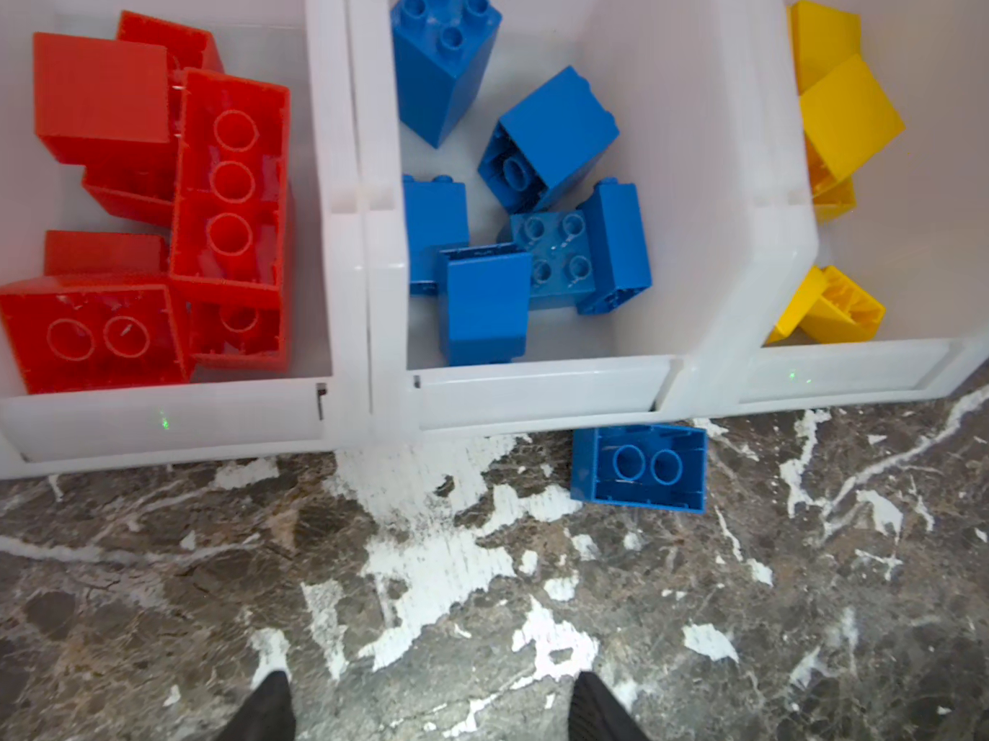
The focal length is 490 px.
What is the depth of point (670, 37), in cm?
16.5
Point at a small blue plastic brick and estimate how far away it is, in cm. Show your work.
Location: (641, 466)
Edge pixels: (572, 464), (705, 470)
Apparent size = sqrt((705 - 572)**2 + (470 - 464)**2) = 133 px
Actual size ~ 5.3 cm
Depth = focal length * actual size / apparent size = 490 * 5.3 / 133 = 19.5 cm
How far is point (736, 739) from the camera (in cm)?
20.9
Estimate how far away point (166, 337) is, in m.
0.16
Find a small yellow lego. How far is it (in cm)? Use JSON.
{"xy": [847, 313], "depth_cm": 20.7}
